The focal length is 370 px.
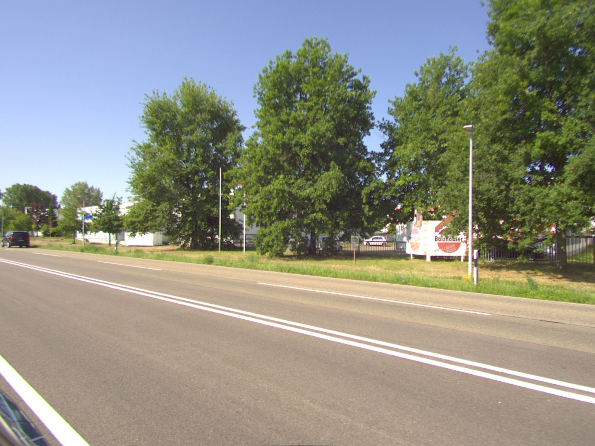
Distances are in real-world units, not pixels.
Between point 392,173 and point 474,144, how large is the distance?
11992 mm

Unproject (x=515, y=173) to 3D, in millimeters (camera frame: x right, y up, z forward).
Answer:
(8399, 1861, 14192)

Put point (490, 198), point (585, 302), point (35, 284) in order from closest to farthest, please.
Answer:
point (585, 302), point (35, 284), point (490, 198)

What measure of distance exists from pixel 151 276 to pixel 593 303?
40.0 ft

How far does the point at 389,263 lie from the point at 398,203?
8862 millimetres

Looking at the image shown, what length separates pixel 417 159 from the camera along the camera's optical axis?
2345 cm

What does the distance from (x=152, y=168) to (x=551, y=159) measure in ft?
87.2

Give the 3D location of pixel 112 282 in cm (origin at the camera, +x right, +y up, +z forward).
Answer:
(-518, -161, 1042)

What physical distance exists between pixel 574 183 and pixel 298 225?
44.5 feet

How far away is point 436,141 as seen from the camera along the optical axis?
74.1 ft

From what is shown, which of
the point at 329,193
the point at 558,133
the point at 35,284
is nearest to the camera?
the point at 35,284

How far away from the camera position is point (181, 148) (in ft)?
112

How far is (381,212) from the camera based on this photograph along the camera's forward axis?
23.5m

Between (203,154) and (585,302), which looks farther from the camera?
(203,154)

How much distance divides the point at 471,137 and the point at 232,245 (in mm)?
24031

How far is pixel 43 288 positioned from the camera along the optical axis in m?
9.41

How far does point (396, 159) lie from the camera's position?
26305 millimetres

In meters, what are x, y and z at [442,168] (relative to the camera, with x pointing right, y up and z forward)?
(8.70, 3.18, 22.18)

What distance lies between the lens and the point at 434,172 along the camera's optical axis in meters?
22.7

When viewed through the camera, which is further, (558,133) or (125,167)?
(125,167)

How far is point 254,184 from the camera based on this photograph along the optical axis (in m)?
24.2

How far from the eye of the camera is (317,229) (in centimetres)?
2198
